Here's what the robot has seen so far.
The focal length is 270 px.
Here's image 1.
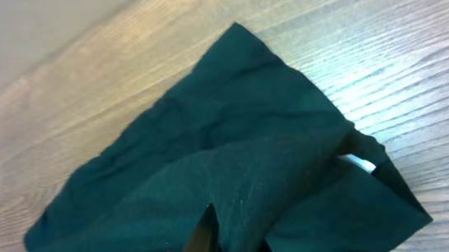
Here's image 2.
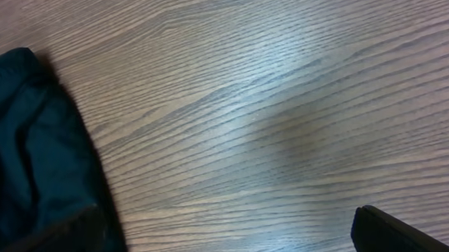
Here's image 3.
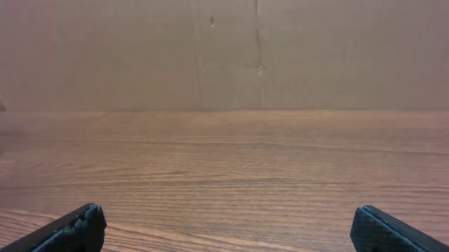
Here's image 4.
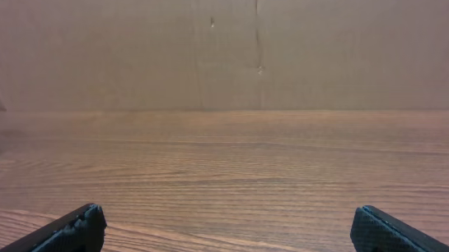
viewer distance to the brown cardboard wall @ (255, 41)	23.0 inches
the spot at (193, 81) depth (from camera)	26.1 inches
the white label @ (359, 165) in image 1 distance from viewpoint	9.9 inches
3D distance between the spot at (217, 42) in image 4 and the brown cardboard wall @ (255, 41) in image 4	3.3 inches
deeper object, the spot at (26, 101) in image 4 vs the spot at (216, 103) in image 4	The spot at (26, 101) in image 4
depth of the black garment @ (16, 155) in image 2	13.1 inches
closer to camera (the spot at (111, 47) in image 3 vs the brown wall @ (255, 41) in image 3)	The brown wall @ (255, 41) in image 3
